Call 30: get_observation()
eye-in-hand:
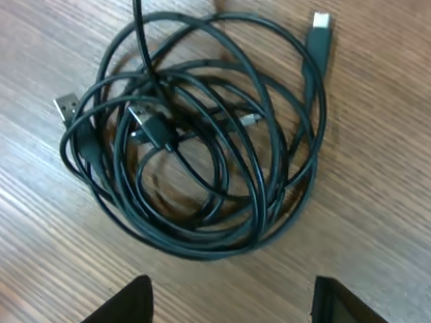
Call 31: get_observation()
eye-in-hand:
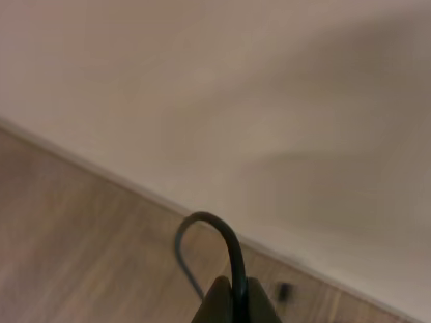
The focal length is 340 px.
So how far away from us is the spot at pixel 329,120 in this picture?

0.205 m

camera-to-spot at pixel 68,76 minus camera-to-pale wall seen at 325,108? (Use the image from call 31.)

0.106 m

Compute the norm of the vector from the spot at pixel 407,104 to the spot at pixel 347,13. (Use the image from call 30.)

0.054 m

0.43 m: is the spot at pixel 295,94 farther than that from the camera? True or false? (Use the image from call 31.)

false

